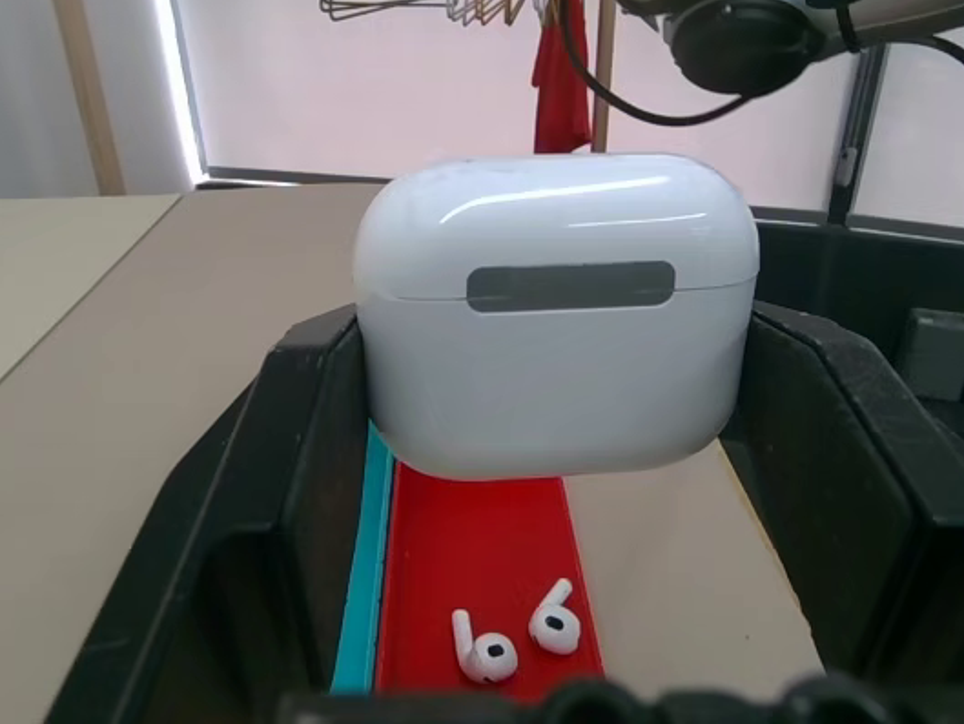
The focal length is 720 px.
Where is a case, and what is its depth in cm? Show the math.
Location: (554, 303)
Edge pixels: (360, 325), (751, 306)
Size in pixels = √((751 − 360)² + (325 − 306)²) = 391 px
Physical size ≈ 4.8 cm
Depth = focal length × physical size ÷ size in pixels = 720 × 4.8 ÷ 391 = 8.8 cm
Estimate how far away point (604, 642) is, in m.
0.241
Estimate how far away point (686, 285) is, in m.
0.085
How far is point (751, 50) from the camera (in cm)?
31.7
